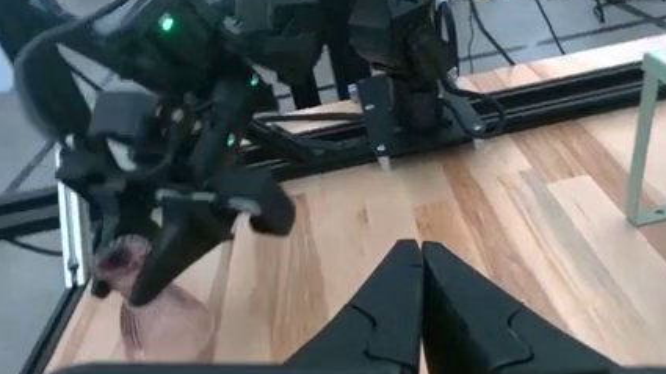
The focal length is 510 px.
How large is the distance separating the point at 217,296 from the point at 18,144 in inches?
116.10

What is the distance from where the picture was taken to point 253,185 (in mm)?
341

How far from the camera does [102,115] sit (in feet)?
1.148

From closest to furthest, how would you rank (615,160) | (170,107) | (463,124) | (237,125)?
1. (170,107)
2. (237,125)
3. (615,160)
4. (463,124)

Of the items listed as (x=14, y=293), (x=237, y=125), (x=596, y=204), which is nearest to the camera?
(x=237, y=125)

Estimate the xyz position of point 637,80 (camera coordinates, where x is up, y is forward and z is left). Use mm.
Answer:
(126, 571, -361)

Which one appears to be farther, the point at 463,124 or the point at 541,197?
the point at 463,124

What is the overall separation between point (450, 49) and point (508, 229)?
19.7 cm

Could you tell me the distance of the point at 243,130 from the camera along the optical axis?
1.341 ft

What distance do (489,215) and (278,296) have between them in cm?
20.2

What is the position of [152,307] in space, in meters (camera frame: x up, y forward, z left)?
(-0.097, 0.423, 0.144)

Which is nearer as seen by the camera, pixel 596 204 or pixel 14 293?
pixel 596 204

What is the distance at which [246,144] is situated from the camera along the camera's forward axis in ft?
2.072

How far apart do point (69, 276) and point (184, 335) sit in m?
0.168

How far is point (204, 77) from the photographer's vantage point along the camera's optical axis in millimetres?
388

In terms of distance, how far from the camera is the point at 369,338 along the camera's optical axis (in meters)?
0.064

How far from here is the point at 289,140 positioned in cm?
56.4

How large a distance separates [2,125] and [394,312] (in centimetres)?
373.7

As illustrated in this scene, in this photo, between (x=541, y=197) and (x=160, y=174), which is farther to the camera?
(x=541, y=197)

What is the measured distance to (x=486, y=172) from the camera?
0.514 metres

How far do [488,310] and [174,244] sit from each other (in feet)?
1.019

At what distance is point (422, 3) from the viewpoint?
1.576 feet

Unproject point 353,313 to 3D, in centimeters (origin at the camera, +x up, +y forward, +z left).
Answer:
(-1.8, 7.2, -0.3)
